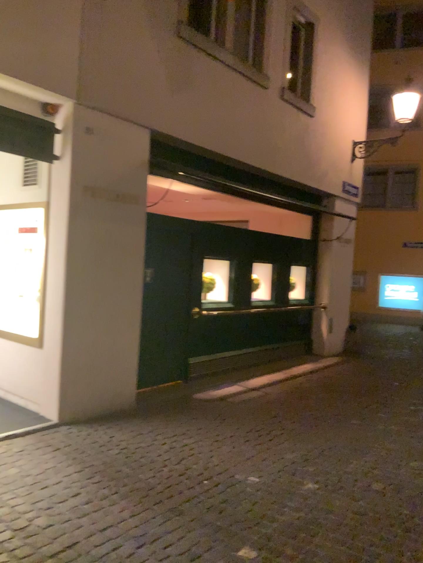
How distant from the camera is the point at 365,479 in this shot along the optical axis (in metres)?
3.66

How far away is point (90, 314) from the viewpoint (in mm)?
4758

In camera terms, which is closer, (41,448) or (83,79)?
(41,448)

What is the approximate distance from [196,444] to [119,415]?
1.01m

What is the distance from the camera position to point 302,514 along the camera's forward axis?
10.2 feet

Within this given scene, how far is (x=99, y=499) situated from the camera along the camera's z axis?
3.22m

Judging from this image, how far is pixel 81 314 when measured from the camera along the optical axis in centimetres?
468

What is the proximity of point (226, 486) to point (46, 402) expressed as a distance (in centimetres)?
206

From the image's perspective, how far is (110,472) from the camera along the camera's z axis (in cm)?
360

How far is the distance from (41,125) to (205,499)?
11.6ft

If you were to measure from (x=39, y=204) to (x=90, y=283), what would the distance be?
3.03 ft

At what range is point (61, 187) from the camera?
4582mm

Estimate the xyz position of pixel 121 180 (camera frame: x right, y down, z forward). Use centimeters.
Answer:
(-94, -100, 497)

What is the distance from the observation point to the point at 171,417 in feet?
16.1

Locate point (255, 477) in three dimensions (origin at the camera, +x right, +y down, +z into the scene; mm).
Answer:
(348, 1567, 3654)

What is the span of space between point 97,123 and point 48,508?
3.43 metres

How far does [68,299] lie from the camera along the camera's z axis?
458 centimetres

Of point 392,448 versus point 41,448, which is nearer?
point 41,448

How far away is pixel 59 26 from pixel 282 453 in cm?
430

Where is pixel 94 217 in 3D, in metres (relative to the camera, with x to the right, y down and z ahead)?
(-1.17, -0.58, 4.74)
